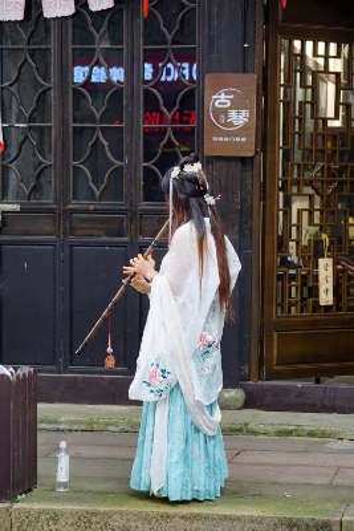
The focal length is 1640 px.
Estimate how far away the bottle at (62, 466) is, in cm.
820.4
